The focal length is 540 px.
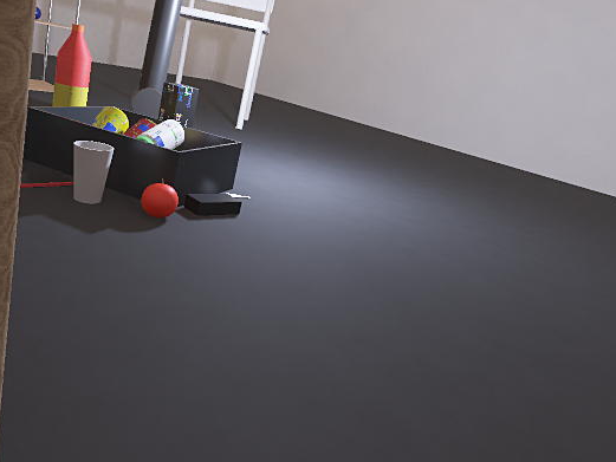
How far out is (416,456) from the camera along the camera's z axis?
544mm

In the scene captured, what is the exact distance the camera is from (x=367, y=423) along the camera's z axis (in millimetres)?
571

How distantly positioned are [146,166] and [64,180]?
17.5cm

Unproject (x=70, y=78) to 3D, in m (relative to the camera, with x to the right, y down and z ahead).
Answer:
(-0.625, -0.401, 1.329)

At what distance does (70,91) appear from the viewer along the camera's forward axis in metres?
1.34

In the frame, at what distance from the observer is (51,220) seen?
2.807 feet

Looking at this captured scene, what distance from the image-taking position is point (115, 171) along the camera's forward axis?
108.2 cm

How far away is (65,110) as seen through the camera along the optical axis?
1224mm

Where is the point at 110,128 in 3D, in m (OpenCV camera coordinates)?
(-0.458, -0.239, 1.189)

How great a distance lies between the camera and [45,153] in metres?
1.13

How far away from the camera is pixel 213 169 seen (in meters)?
1.20

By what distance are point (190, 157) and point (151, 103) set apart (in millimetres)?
699

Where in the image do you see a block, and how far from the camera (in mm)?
(212, 205), 1085 mm

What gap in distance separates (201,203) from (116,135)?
9.05 inches

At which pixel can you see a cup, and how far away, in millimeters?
(90,170), 952 millimeters

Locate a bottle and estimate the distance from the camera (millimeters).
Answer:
(72, 71), 1325 millimeters
